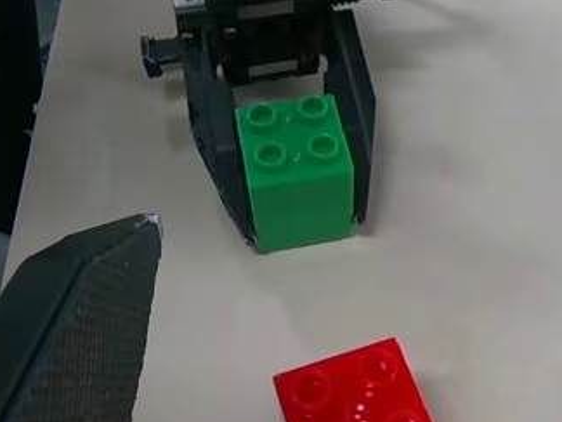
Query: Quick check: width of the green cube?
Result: 0.031m
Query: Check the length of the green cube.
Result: 0.045m
